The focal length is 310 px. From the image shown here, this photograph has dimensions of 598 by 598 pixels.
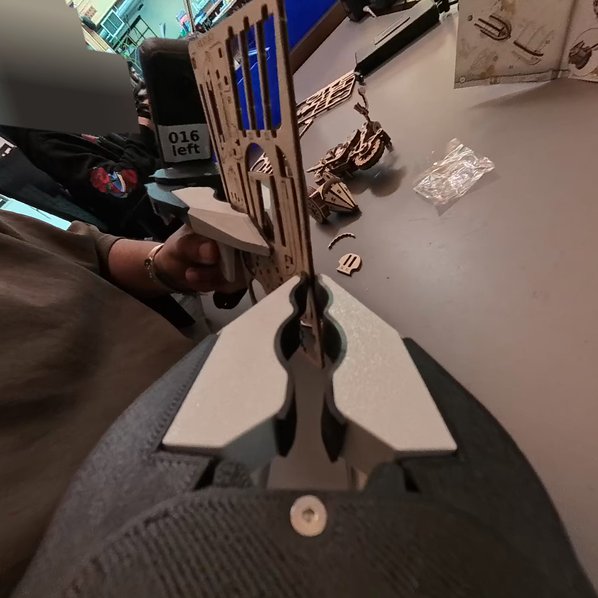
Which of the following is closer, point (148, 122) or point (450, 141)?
point (450, 141)

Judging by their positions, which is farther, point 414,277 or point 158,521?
point 414,277

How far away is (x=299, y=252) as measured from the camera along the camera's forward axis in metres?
0.14

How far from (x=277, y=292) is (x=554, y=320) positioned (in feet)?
0.55

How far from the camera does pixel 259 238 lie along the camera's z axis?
17.0cm

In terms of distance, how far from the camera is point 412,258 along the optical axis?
262mm

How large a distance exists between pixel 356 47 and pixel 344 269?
559mm

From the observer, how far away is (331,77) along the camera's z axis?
60.4 cm

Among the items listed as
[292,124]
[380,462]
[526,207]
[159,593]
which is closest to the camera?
[159,593]

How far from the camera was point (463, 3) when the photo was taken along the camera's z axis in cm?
27.2

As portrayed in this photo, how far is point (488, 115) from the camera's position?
0.29 metres

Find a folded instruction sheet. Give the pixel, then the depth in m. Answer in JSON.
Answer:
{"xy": [562, 10], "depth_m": 0.237}

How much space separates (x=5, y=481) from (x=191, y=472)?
210mm

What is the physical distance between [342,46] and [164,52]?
1.998 ft

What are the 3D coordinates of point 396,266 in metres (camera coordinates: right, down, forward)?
(0.087, -0.029, 0.268)

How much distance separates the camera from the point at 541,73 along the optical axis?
0.27 metres

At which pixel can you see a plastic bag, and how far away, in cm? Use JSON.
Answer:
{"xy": [452, 176], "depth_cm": 27.8}

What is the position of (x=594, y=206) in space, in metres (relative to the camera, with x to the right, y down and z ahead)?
(0.192, -0.060, 0.192)

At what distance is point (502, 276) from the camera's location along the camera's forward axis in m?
0.21
